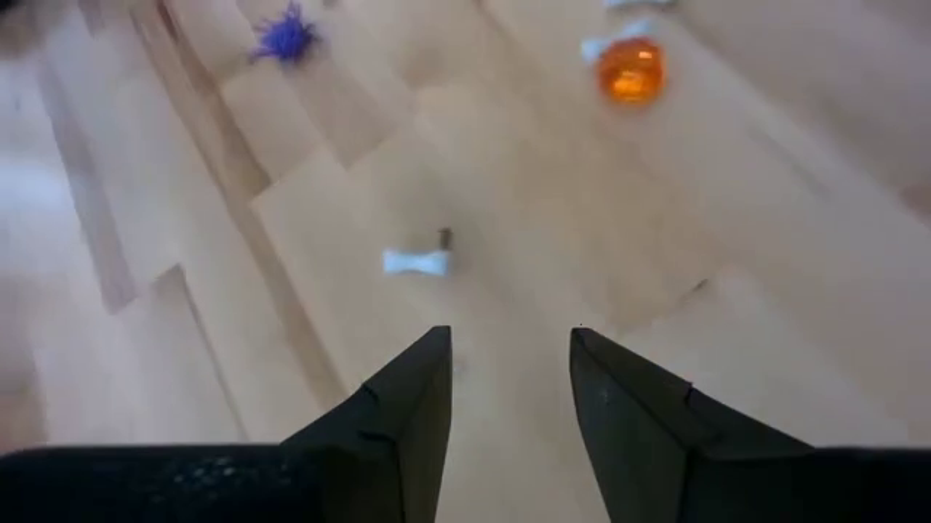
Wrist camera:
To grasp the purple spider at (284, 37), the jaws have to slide left.
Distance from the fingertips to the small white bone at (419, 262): 0.074 m.
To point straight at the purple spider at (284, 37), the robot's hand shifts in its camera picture up.
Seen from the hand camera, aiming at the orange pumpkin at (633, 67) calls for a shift up.
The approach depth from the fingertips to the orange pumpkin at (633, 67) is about 0.085 m.
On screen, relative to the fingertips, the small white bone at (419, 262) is higher.
